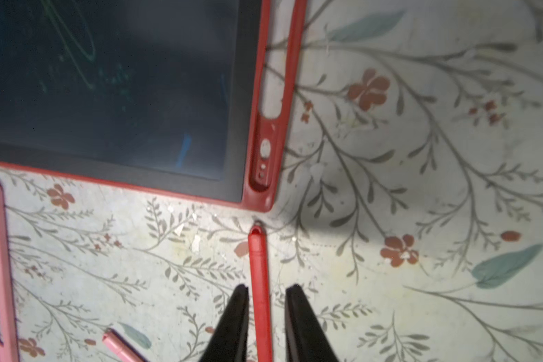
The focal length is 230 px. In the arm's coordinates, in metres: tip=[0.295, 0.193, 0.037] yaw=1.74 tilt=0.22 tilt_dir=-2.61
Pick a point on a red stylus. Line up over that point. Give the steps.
Red stylus: pixel (259, 285)
Where the gripper would land: (276, 253)
Error right in the image ≈ -0.009 m
Error up in the image ≈ -0.018 m
Image right, in the arm's axes = (cos(yaw), sin(yaw)) = (cos(1.74), sin(1.74)) = (-0.168, 0.986)
Image up, in the arm's axes = (-sin(yaw), cos(yaw)) = (-0.986, -0.168)
Move = error right · image right + error up · image up = -0.009 · (-0.168, 0.986) + (-0.018) · (-0.986, -0.168) = (0.019, -0.006) m
Goal = tip + move = (0.295, 0.193) + (0.019, -0.006) = (0.314, 0.187) m
Distance to move = √(0.019² + (-0.006)²) = 0.01992 m
Lined up before the move (within 0.02 m)? 0.01992 < 0.02, so yes
